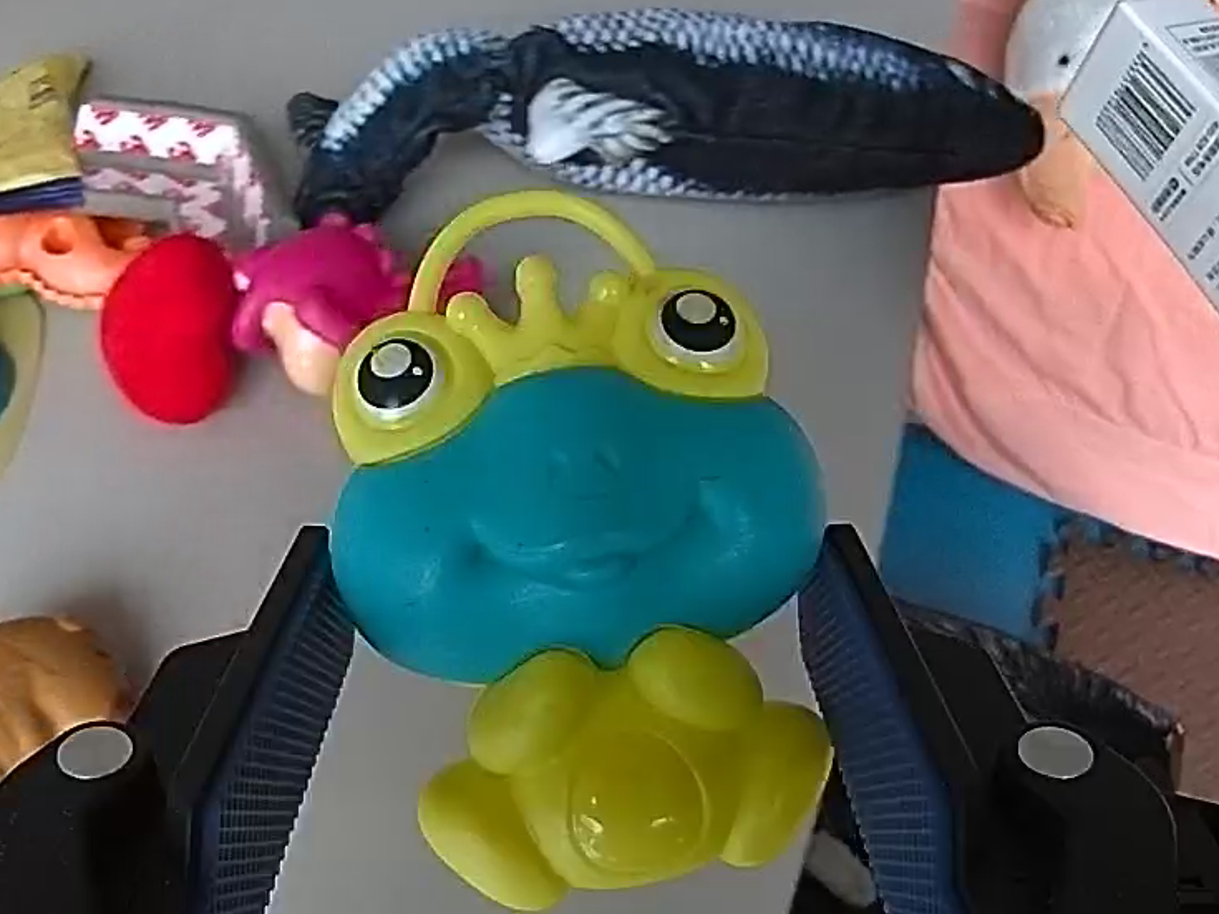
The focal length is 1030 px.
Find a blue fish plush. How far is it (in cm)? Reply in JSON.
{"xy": [679, 100], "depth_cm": 25.2}
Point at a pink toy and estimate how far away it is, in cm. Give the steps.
Location: (314, 299)
Opposite edges: (260, 349), (368, 225)
Apparent size = sqrt((368 - 260)^2 + (349 - 225)^2) = 164 px
True size ≈ 4.1 cm
Distance from the camera = focal length * true size / apparent size = 1030 * 4.1 / 164 = 25.8 cm
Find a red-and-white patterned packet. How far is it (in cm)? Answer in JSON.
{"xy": [173, 158], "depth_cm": 29.3}
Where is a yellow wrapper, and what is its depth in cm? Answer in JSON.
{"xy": [15, 125], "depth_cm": 29.0}
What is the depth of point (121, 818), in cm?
6.8
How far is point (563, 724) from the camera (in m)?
0.096
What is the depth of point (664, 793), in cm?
9.4
